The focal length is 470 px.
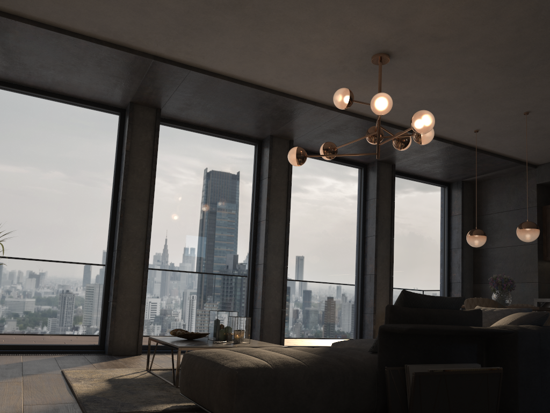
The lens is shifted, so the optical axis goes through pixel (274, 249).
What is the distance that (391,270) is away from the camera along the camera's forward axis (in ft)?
24.5

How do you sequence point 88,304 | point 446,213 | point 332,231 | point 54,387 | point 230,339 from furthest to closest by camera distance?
1. point 446,213
2. point 332,231
3. point 88,304
4. point 230,339
5. point 54,387

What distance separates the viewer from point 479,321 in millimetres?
3060

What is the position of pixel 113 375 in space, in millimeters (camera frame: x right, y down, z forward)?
(-1319, 1017, 3863)

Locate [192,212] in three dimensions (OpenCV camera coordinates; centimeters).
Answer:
(-110, -50, 630)

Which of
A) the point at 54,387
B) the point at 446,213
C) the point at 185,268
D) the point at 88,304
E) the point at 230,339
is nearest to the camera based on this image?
the point at 54,387

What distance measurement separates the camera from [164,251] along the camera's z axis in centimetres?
608

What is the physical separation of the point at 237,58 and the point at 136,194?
80.7 inches

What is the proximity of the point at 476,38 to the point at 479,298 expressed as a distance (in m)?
2.51

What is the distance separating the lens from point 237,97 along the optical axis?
545 centimetres

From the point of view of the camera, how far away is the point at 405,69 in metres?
4.74

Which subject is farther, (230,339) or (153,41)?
(153,41)

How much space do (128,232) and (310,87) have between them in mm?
2680

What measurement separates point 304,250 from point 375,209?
133 cm

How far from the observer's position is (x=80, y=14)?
4094 millimetres

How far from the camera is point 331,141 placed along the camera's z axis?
674 centimetres

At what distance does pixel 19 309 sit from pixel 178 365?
9.17ft

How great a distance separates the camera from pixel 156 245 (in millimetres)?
6037

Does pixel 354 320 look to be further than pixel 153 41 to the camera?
Yes

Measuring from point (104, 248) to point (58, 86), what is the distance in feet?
6.27

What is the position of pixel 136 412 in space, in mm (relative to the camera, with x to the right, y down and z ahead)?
(-785, 919, 2681)

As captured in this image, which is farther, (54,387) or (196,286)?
(196,286)

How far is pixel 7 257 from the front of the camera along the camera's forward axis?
524cm
